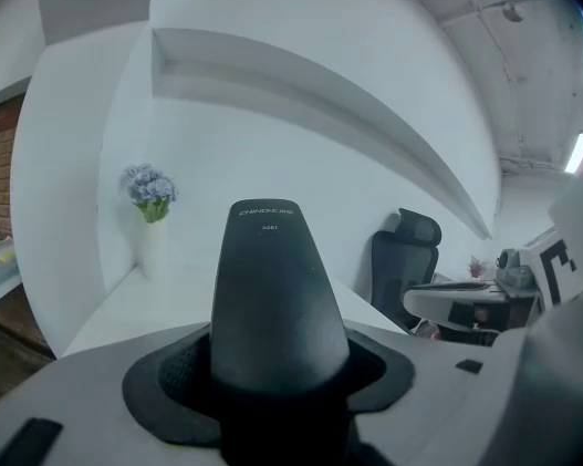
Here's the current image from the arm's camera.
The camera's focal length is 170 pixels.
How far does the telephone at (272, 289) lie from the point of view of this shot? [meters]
0.079
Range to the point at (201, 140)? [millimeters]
439
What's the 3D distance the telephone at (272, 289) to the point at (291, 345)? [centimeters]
2.8
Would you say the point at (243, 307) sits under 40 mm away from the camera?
No
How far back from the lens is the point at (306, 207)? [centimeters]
64.2
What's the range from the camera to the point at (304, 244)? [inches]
4.1
